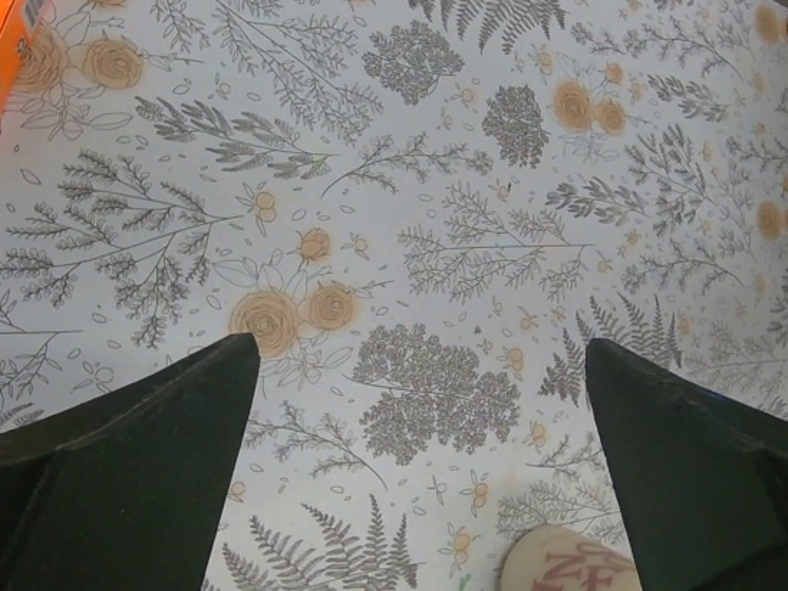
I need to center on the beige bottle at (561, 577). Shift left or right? right
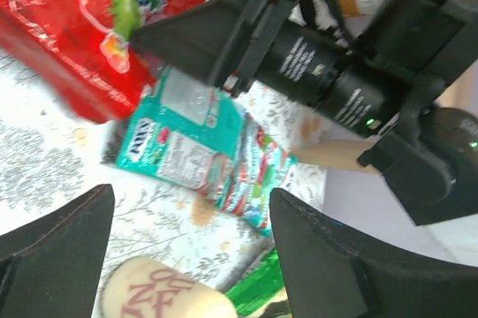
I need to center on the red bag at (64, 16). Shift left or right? left
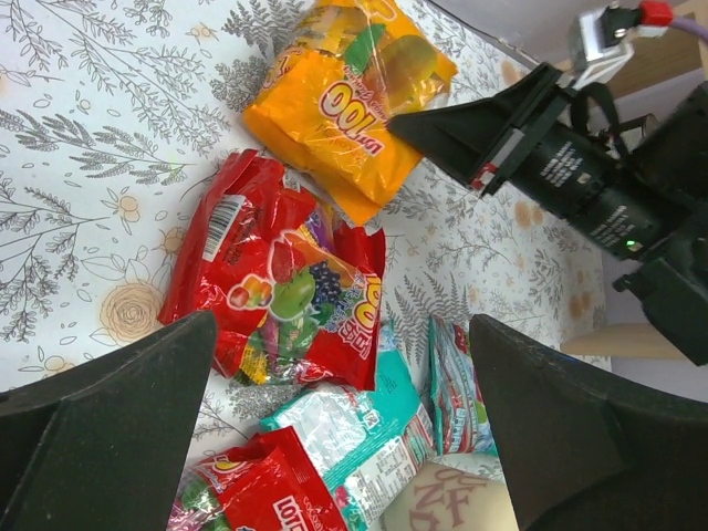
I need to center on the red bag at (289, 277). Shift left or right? left
